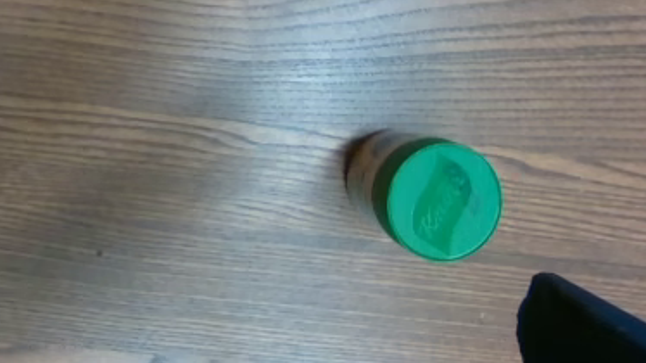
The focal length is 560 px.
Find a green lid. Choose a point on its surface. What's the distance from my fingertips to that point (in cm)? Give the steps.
Where the fingertips would meet: at (246, 297), depth ≈ 9.5 cm
Green lid: at (446, 191), depth ≈ 30.3 cm
Forward = object depth - fingertip depth = 30.3 - 9.5 = 20.8 cm
Right of the fingertips ≈ 10.6 cm
Down from the fingertips ≈ 1.6 cm
Total distance = √(forward² + right² + down²) = √(20.8² + 10.6² + 1.6²) = 23.4 cm
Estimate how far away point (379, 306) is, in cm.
38.8
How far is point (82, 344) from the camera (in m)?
0.37
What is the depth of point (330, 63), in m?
0.38
